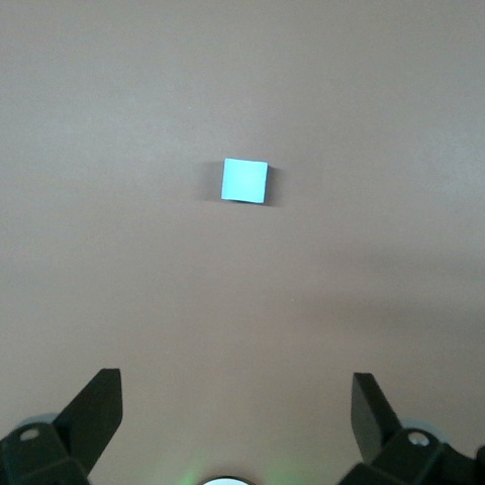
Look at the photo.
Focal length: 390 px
What's the approach distance from the fingertips to the blue cube at pixel (244, 176)?
404 mm

In this wrist-cam shot, should you move up or down to point straight at the blue cube at pixel (244, 176)?
up

